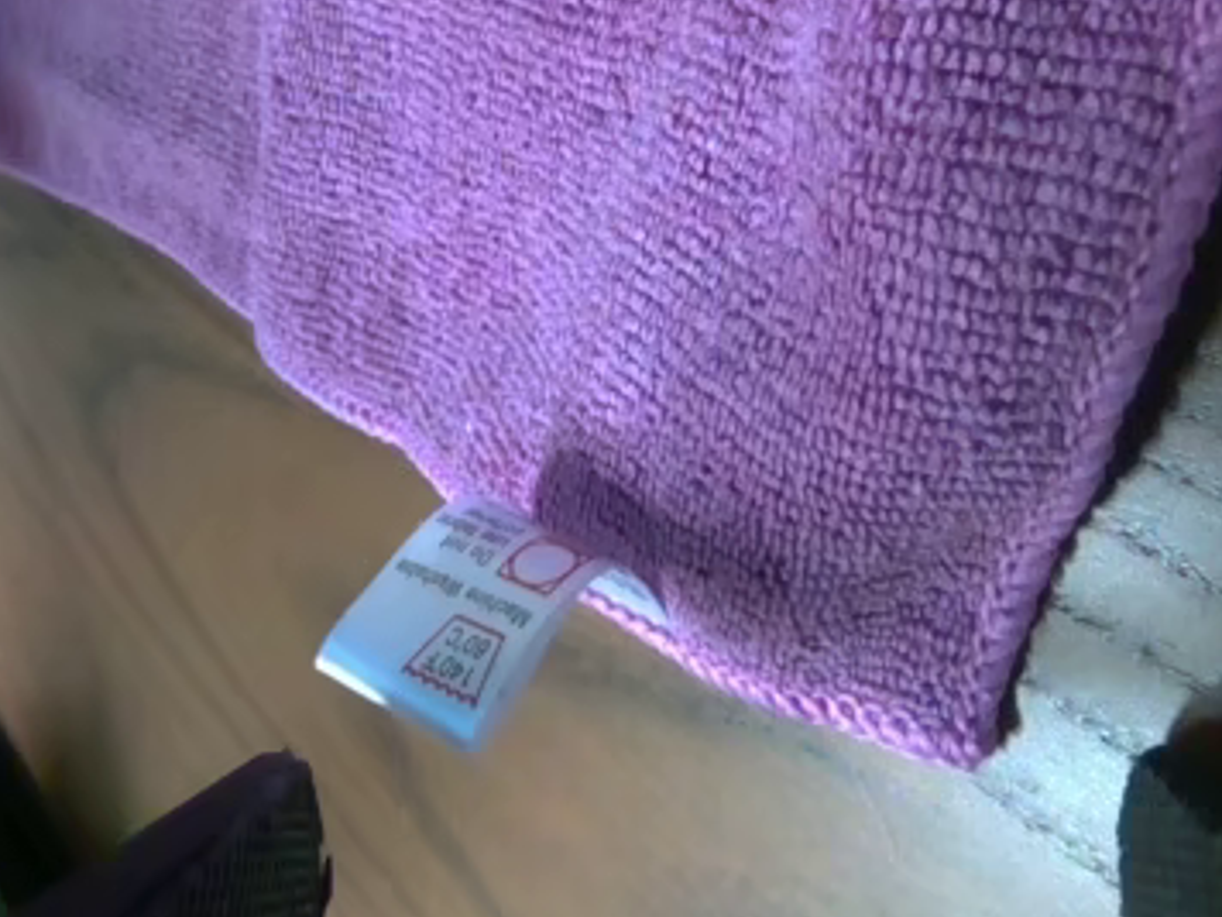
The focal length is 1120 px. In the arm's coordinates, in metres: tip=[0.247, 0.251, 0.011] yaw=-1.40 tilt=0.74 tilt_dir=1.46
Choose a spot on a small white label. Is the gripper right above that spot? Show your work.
Small white label: pixel (441, 637)
Where the gripper would land: (839, 753)
Gap right in the image ≈ -0.023 m
Gap up in the image ≈ 0.014 m
Image right, in the arm's axes = (cos(yaw), sin(yaw)) = (cos(-1.40), sin(-1.40)) = (0.170, -0.985)
Image up, in the arm's axes = (-sin(yaw), cos(yaw)) = (0.985, 0.170)
Move = gap right × image right + gap up × image up = -0.023 × (0.170, -0.985) + 0.014 × (0.985, 0.170) = (0.010, 0.025) m
Goal = tip + move = (0.247, 0.251) + (0.010, 0.025) = (0.257, 0.276) m
Distance to move = √(0.010² + 0.025²) = 0.027 m
Lined up (within 0.02 m)? 0.027 ≥ 0.02, so no
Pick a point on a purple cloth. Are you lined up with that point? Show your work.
Purple cloth: pixel (671, 139)
Where the gripper would land: (839, 753)
Gap right in the image ≈ -0.024 m
Gap up in the image ≈ 0.058 m
Image right, in the arm's axes = (cos(yaw), sin(yaw)) = (cos(-1.40), sin(-1.40)) = (0.170, -0.985)
Image up, in the arm's axes = (-sin(yaw), cos(yaw)) = (0.985, 0.170)
Move = gap right × image right + gap up × image up = -0.024 × (0.170, -0.985) + 0.058 × (0.985, 0.170) = (0.053, 0.034) m
Goal = tip + move = (0.247, 0.251) + (0.053, 0.034) = (0.300, 0.285) m
Distance to move = √(0.053² + 0.034²) = 0.063 m
Lined up (within 0.02 m)? 0.063 ≥ 0.02, so no
